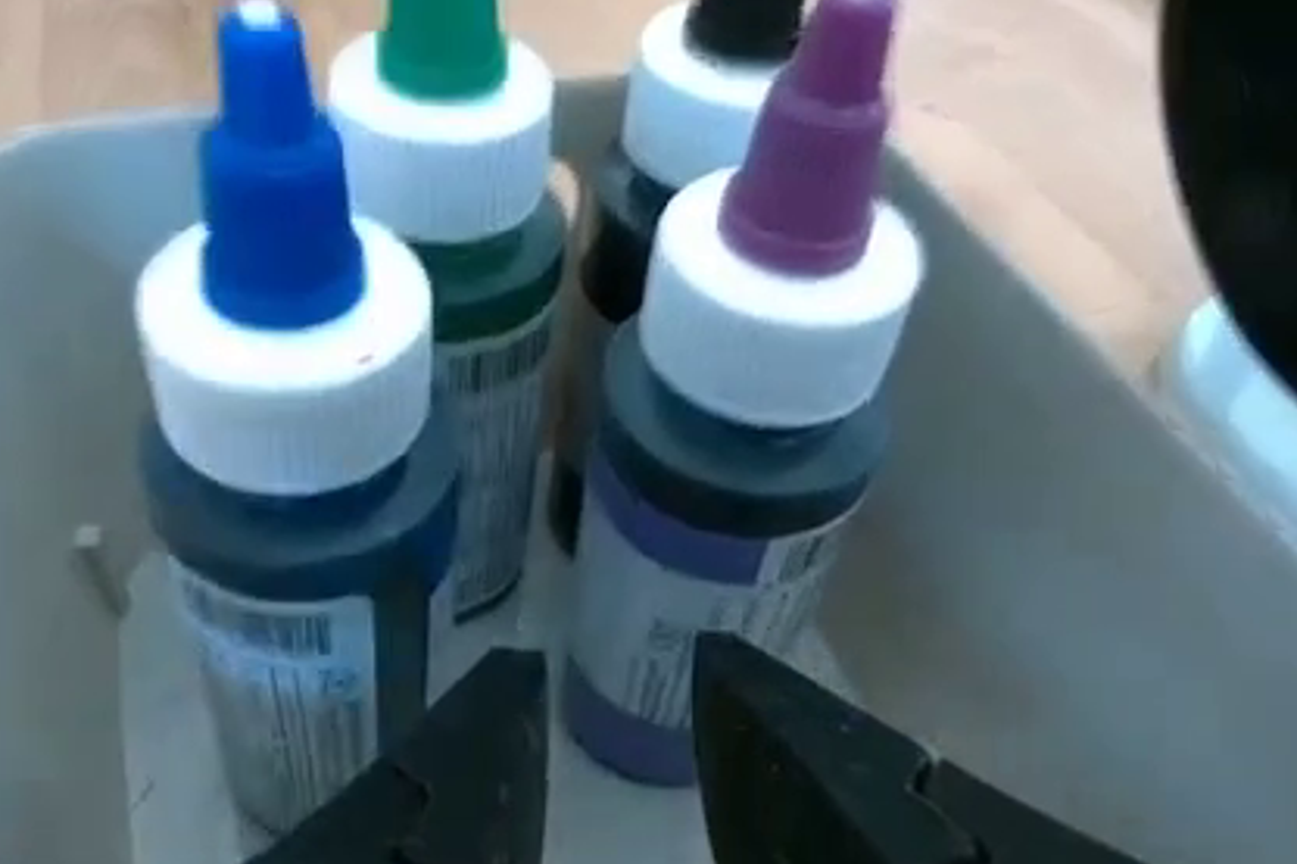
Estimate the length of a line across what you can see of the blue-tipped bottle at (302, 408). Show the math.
Physical size ≈ 3.0 cm
Endpoints: (146, 434), (429, 387)
Apparent size = √((429 - 146)² + (434 - 387)²) = 287 px
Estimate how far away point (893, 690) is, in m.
0.175
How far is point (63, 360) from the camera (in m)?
0.154
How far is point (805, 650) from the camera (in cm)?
18.8
